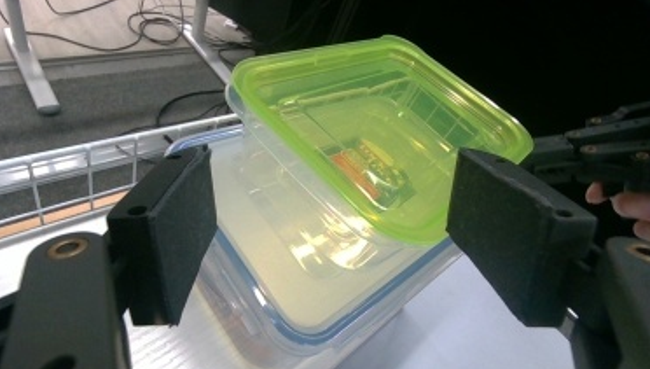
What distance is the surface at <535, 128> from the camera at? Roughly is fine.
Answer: The surface at <535, 128> sits about 1.1 m away.
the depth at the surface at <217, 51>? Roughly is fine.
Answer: 2.0 m, roughly.
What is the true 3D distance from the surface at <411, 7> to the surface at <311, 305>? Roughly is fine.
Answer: Around 1.3 m.
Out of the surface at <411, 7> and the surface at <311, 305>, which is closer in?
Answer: The surface at <311, 305> is closer to the camera.
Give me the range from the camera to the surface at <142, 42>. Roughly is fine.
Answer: Looks like 1.8 m.
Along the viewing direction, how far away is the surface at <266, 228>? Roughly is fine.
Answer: It's 0.2 m away.
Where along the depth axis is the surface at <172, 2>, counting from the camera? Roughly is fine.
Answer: Its depth is about 2.2 m.
